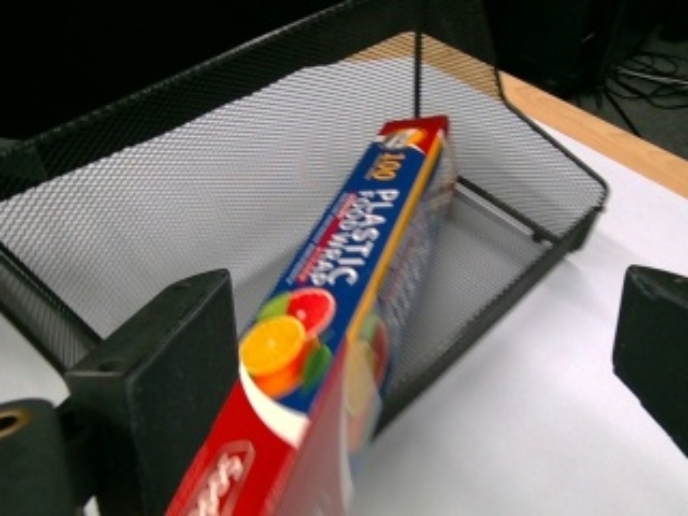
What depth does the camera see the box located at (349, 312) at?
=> 20.4 centimetres
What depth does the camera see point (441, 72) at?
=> 34.5 centimetres
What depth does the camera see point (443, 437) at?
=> 27.0 centimetres
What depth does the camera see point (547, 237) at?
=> 34.2 centimetres
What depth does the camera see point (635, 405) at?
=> 26.8 centimetres
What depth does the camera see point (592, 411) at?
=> 26.9 centimetres
